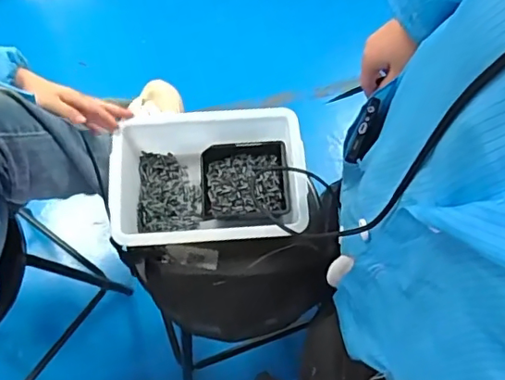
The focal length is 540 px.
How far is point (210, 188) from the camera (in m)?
0.785
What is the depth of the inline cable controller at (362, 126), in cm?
58.5
